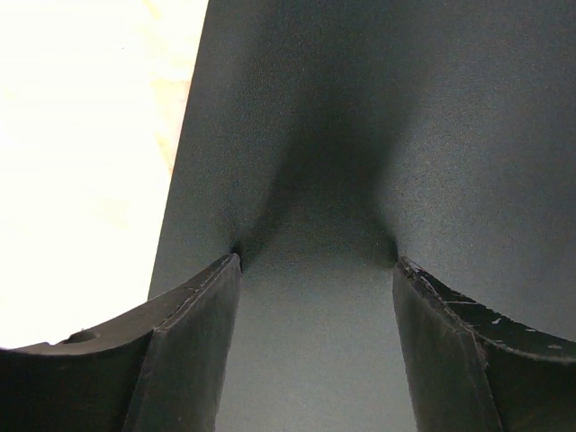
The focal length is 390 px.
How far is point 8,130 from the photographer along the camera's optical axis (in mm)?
138

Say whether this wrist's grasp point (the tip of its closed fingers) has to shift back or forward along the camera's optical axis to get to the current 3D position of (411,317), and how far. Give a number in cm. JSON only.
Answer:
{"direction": "back", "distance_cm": 3.3}

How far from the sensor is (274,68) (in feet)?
0.42

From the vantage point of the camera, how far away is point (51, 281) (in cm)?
16.0

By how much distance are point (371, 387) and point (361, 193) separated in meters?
0.10

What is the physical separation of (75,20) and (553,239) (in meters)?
0.19

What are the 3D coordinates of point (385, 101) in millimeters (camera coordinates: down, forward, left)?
(-39, 130, -33)

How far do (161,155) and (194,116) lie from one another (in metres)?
0.02

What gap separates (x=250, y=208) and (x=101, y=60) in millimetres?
68

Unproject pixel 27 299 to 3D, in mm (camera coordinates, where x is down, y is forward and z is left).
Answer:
(34, 164, 106)

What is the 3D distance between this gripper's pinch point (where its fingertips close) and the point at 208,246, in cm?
4.1

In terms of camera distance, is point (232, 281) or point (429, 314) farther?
point (232, 281)

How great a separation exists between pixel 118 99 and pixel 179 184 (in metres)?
0.03

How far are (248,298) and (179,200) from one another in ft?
0.16

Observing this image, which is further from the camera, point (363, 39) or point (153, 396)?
point (363, 39)

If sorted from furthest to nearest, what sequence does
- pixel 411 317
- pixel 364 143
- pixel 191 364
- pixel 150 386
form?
1. pixel 364 143
2. pixel 411 317
3. pixel 191 364
4. pixel 150 386

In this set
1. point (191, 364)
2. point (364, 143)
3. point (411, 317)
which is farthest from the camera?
point (364, 143)

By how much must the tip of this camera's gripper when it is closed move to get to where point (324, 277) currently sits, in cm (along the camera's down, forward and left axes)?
(0.5, 0.7, -0.5)

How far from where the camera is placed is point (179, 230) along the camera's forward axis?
150mm

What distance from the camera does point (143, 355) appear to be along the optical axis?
2.75 inches

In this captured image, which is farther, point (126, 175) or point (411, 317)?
point (126, 175)

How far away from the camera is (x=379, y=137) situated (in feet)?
0.44

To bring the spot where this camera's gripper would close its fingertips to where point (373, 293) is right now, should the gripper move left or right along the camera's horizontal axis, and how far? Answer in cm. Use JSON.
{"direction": "right", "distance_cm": 2.6}

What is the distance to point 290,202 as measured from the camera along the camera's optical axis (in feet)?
0.47

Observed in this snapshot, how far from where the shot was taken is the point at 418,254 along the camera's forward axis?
15.1cm

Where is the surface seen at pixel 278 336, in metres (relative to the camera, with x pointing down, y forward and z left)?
(0.052, 0.168, 0.004)

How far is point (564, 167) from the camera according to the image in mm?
136
